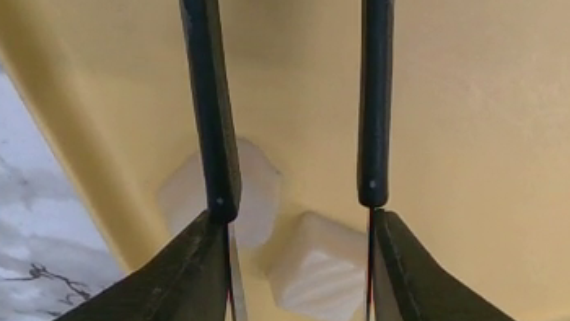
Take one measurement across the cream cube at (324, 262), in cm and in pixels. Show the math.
Real size ≈ 2.7 cm
Endpoints: (304, 313), (341, 224)
Size in pixels = √((341 − 304)² + (313 − 224)²) = 96 px
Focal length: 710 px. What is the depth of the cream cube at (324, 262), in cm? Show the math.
Depth = focal length × real size / size in pixels = 710 × 2.7 / 96 = 20.0 cm
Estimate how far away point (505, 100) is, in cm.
19.2
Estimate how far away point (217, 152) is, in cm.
13.7
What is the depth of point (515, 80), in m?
0.189
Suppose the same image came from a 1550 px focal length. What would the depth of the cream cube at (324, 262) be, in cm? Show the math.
Depth = focal length × real size / size in pixels = 1550 × 2.7 / 96 = 43.6 cm
